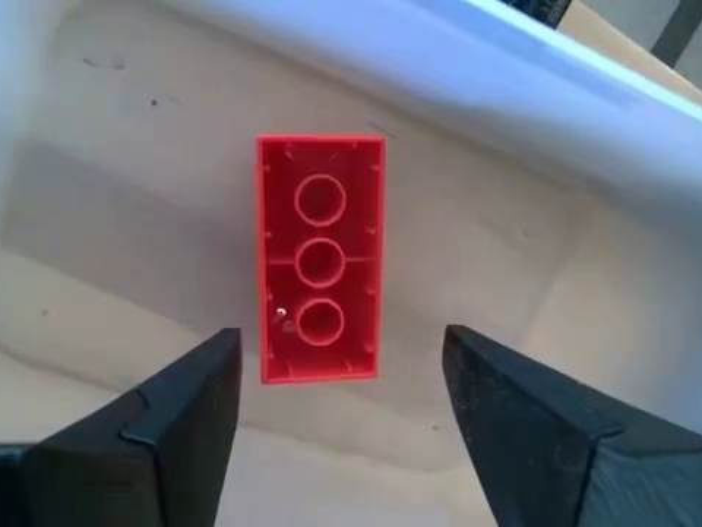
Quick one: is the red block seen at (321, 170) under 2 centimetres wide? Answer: No.
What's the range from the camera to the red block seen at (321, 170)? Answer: Around 11.6 centimetres.
